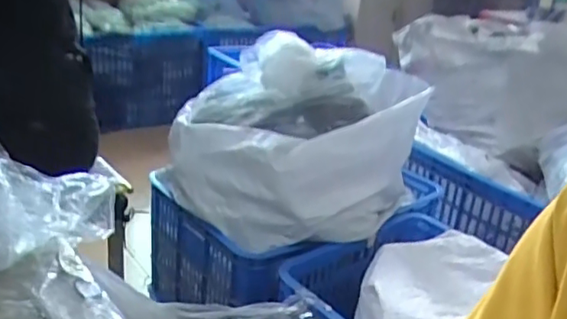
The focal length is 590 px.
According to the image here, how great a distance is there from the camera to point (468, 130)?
1.698m

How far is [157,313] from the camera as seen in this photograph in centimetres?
84.8

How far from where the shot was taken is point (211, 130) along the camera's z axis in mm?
1162

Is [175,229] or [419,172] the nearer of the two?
[175,229]

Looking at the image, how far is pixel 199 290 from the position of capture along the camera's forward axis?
1216 millimetres

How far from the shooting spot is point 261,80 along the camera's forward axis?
1076 millimetres

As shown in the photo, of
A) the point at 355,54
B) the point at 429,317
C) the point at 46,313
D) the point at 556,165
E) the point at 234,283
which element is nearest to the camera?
the point at 46,313

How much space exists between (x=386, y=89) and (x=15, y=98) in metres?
0.711

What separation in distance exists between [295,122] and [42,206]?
0.544m

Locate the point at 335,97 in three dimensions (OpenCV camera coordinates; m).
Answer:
(0.104, -0.124, 1.175)

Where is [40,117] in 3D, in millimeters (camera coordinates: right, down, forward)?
(-441, -75, 1073)

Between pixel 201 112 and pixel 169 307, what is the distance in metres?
0.493

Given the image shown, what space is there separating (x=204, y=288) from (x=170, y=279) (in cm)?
12.8

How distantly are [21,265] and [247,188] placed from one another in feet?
1.495

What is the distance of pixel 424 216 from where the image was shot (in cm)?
127.3

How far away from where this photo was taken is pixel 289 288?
95.8cm

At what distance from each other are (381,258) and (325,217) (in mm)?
165

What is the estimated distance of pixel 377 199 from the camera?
3.703ft

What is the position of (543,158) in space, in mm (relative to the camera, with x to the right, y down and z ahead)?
(709, -3, 1612)

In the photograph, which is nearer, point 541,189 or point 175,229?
point 175,229

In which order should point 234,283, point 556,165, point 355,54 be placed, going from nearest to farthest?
point 234,283 → point 355,54 → point 556,165

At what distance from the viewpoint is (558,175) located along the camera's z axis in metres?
1.487

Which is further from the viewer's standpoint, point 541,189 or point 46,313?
point 541,189
